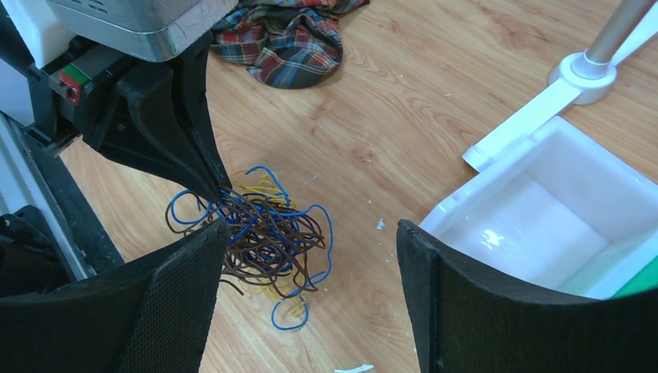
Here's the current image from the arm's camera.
Q: Which direction, right or left, would you tug the white bin seen at (552, 217) to get it farther from the middle of the image?
A: Right.
Q: Imagine arms parked at each side of the frame. Which arm, right or left, would need to stretch more to reach the white bin seen at (552, 217)?
A: Left.
